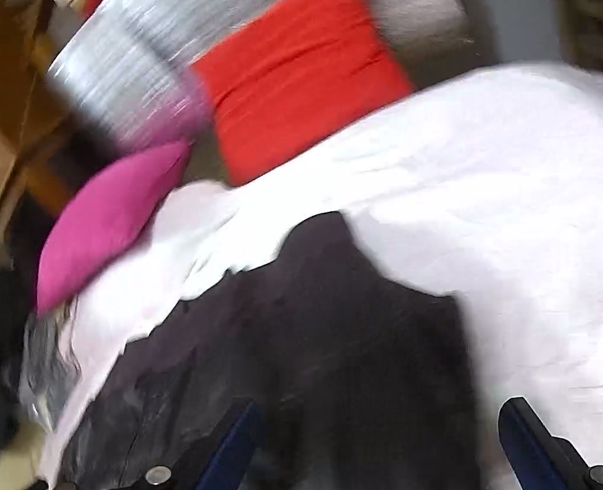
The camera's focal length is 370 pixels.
**Question:** Find the distance between point x=491, y=83 and the camera. Report lengths in mm. Leave out the unit.
**Answer:** 440

**Question:** how much further is point x=545, y=17 than point x=316, y=205 from the cam
Report lengths in mm. Leave out the unit.
**Answer:** 155

**Question:** Does the camera see point x=532, y=193 from a shorter distance than point x=429, y=4? Answer yes or no.
**Answer:** yes

**Question:** Where along the depth axis is point x=423, y=335, counting from the camera? Report lengths in mm. Leave out the unit.
**Answer:** 189

**Question:** How long would a straight line from point x=429, y=4 to point x=491, y=83 be? Report lengths in mm. Leave out the unit.
**Answer:** 347

**Question:** Are the camera and point x=143, y=216 separated by more than 1000 millimetres? Answer yes or no.
**Answer:** no

**Question:** Compute the norm of the vector from point x=316, y=205 to point x=545, y=17. Report lengths in mm. Leave out the unit.
**Answer:** 745

